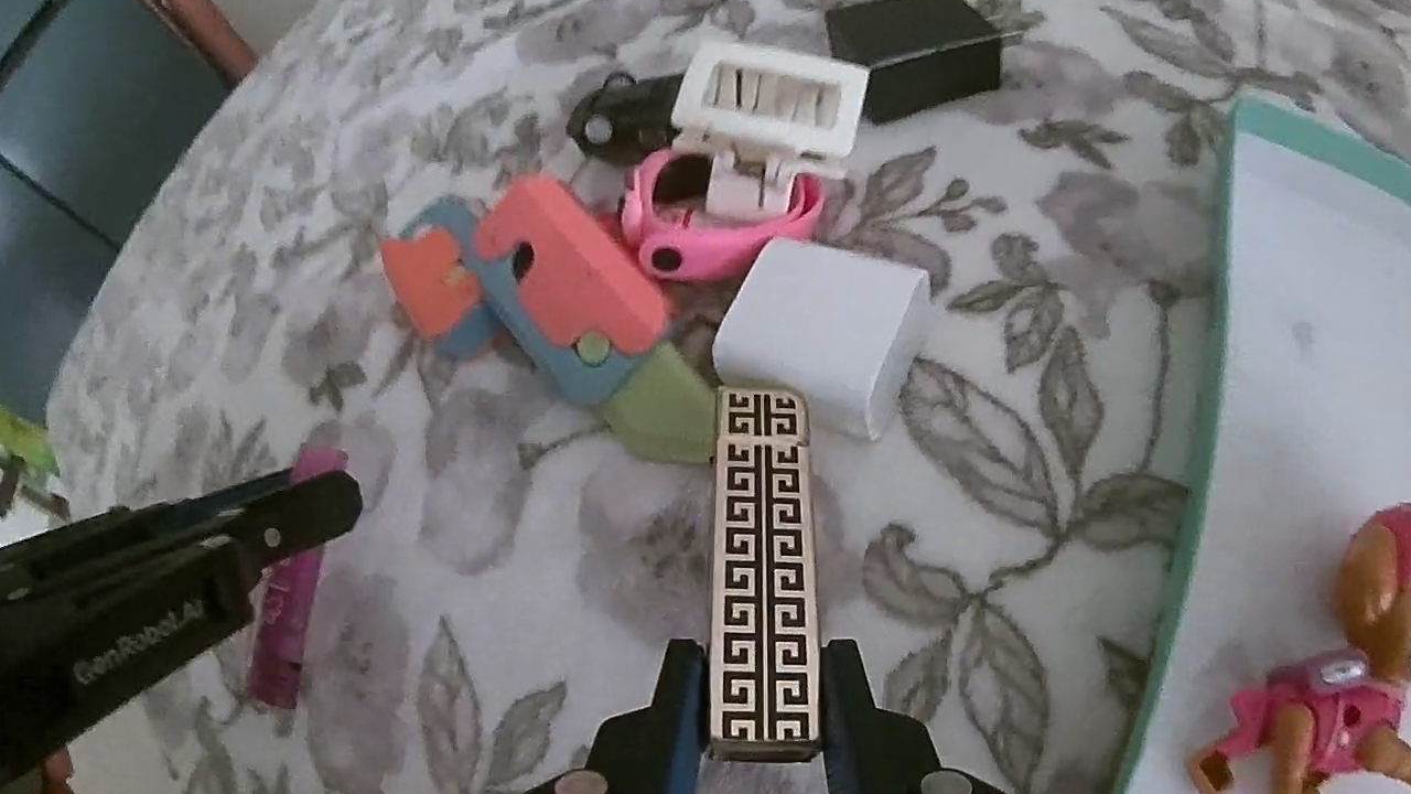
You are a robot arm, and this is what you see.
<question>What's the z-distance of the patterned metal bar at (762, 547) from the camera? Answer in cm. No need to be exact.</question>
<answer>About 12 centimeters</answer>
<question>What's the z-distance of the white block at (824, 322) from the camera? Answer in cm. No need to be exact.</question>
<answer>About 15 centimeters</answer>
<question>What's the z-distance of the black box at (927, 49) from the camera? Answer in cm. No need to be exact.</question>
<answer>About 18 centimeters</answer>
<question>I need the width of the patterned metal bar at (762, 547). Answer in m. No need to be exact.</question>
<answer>About 0.02 meters</answer>
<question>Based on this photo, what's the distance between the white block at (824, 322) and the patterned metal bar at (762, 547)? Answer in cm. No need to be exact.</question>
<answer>About 6 centimeters</answer>
